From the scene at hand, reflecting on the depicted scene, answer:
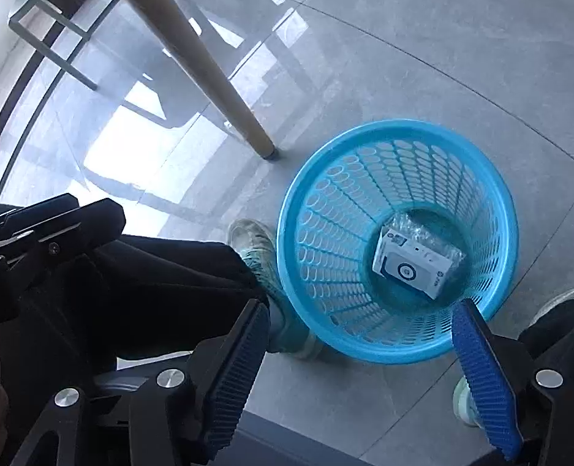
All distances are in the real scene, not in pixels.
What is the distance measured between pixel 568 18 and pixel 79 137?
1.47 meters

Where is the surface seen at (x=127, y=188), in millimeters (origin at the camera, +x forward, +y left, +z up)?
(968, 442, 113)

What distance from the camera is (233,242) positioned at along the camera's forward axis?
709 millimetres

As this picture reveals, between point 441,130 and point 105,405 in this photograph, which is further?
point 441,130

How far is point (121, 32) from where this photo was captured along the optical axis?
1.22 m

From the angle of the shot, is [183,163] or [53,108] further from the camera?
[53,108]

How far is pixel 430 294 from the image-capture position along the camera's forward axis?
554 mm

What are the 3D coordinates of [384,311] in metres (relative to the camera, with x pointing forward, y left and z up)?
(0.572, -0.150, -0.126)

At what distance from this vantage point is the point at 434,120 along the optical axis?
638 millimetres

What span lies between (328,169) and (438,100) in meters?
0.34

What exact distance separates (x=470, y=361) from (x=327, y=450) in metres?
0.16

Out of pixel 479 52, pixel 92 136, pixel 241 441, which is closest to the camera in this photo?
pixel 241 441

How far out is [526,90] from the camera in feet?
1.85

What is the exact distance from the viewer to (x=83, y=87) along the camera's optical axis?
124.4 centimetres

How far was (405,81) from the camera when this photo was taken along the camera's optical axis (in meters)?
0.68

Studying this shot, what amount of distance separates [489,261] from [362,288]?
24.2 centimetres

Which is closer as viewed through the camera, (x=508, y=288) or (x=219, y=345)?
(x=219, y=345)

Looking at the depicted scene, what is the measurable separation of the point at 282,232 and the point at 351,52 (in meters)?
0.51

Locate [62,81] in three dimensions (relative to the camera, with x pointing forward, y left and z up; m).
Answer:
(1.370, 1.038, 0.635)

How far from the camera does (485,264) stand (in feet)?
1.42

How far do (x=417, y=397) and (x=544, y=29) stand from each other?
0.77 metres

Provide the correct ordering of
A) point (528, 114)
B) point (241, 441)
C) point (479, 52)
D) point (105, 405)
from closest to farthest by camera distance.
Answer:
point (105, 405) → point (241, 441) → point (528, 114) → point (479, 52)

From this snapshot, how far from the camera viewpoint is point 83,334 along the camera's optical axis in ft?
1.02
